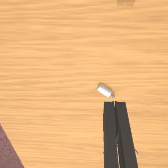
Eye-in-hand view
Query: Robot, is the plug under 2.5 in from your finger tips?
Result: No.
